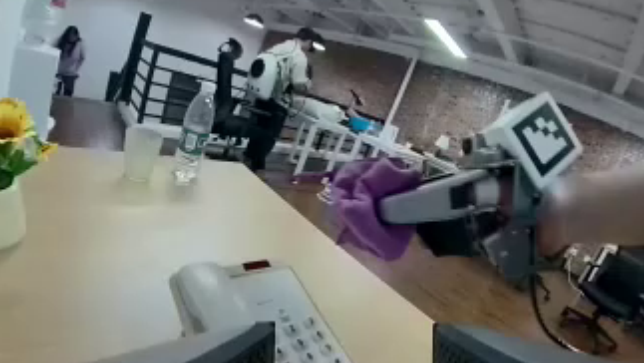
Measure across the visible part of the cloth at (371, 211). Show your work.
Actual span ≈ 7.9 cm
Edge pixels: (367, 252), (378, 159)
Span in pixels = sqrt((378 - 367)^2 + (252 - 159)^2) = 94 px
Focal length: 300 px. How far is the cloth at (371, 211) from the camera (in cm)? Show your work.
Distance from the camera = focal length * actual span / span in pixels = 300 * 7.9 / 94 = 25.2 cm
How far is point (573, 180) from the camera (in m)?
0.24
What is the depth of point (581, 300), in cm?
336.9
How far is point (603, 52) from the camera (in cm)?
298.7
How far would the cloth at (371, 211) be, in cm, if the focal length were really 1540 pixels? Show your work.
Distance from the camera = focal length * actual span / span in pixels = 1540 * 7.9 / 94 = 129.4 cm
